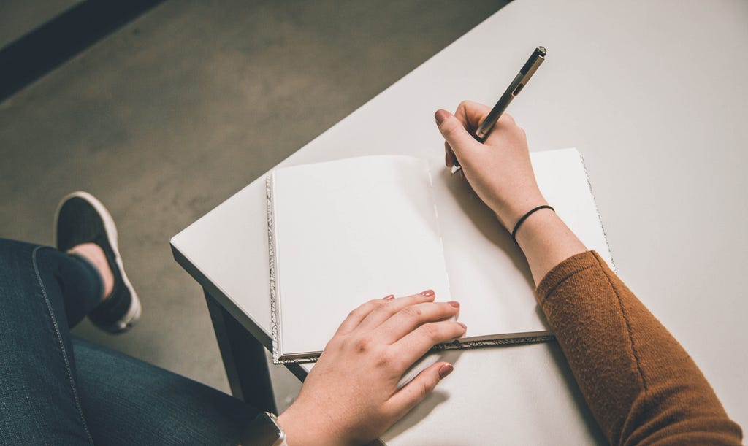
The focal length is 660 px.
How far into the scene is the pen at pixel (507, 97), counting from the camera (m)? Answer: Its depth is about 0.561 m.
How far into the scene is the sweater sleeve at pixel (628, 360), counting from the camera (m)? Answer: Its depth is about 0.489 m.
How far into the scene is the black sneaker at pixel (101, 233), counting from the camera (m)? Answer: Its depth is about 1.065 m.
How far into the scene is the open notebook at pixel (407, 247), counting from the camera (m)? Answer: Its depth is about 0.556 m.
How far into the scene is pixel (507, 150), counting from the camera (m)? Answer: Its depth is about 0.590 m.
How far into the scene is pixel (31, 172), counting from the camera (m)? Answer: Its depth is about 1.257 m.
